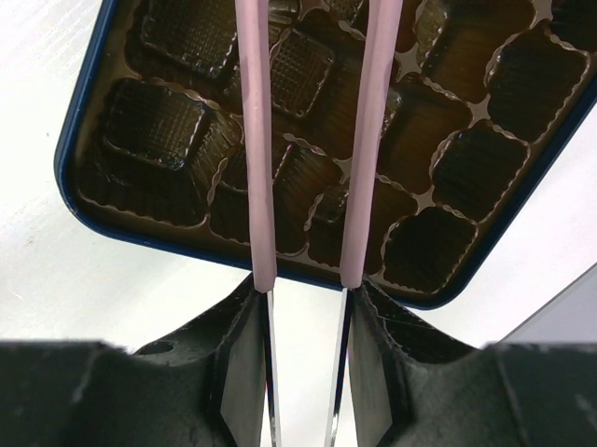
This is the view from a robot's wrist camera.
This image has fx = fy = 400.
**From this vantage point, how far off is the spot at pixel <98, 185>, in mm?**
Maybe 131 mm.

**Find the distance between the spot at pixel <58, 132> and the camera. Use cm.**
Estimated at 16.1 cm.

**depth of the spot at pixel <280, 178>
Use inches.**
It's about 6.2 in away.

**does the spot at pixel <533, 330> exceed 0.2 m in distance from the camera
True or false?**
true

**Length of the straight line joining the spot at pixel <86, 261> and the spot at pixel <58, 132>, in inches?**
The distance is about 2.4 in.

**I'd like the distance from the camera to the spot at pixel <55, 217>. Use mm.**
Looks like 176 mm.

